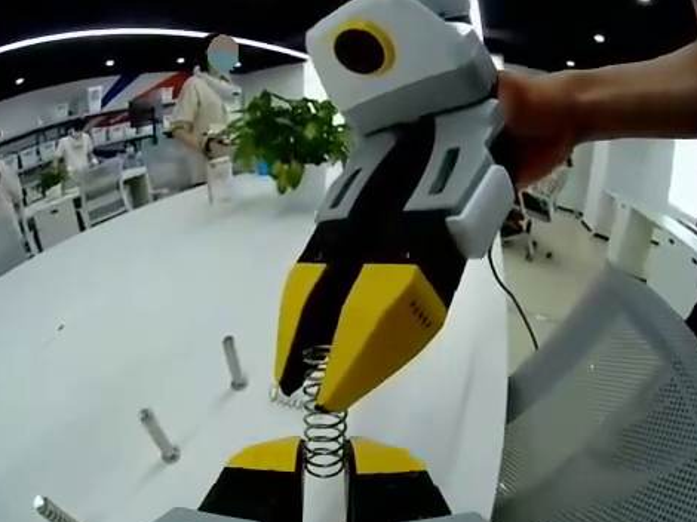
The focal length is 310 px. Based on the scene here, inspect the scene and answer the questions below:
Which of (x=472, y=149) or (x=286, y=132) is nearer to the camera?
(x=472, y=149)

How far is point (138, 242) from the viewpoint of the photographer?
2.129ft

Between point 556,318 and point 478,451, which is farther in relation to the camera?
point 556,318

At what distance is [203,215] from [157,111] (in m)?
3.724

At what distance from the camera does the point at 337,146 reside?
768mm

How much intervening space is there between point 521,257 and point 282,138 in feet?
8.605

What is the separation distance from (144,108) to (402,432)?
14.593ft

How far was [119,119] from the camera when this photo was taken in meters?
3.930

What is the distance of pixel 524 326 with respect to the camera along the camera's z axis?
5.471ft

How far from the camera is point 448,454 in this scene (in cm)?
21.2

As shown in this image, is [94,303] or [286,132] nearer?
[94,303]

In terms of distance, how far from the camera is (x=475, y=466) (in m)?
0.199

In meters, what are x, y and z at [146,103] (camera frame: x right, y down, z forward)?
(-2.535, -2.138, 3.057)

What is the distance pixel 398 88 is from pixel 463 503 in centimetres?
26.4

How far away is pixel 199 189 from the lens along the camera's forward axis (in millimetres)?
1203

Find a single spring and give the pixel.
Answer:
(325, 448)

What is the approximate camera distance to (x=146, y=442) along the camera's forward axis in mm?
198

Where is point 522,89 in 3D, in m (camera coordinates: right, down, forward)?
(0.091, -0.092, 0.128)
